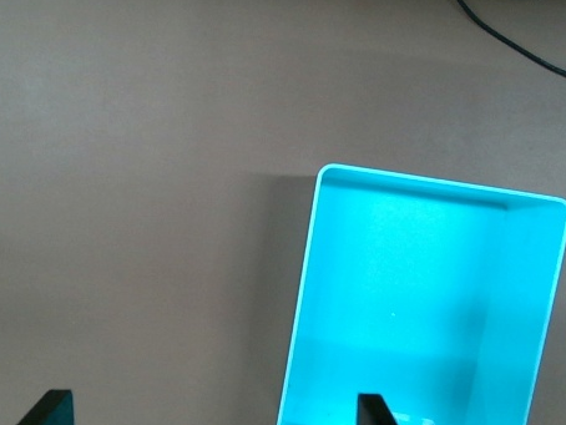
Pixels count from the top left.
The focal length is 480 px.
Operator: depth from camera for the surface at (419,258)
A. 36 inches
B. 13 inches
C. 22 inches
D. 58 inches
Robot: C.
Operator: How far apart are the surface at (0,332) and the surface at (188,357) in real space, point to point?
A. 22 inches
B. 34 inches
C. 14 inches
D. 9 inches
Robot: D.
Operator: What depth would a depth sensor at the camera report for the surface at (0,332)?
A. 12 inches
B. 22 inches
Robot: B.
